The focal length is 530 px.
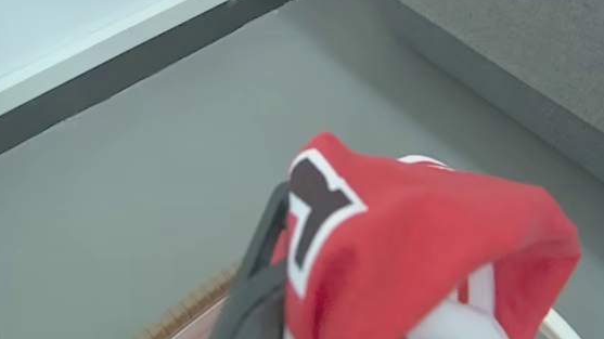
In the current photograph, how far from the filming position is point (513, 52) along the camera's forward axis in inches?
14.63

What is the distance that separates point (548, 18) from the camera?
34.1 centimetres

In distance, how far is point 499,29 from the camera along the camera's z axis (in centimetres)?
37.3

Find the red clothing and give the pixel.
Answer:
(431, 244)

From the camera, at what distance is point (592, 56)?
0.327m

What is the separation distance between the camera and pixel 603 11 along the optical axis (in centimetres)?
31.2
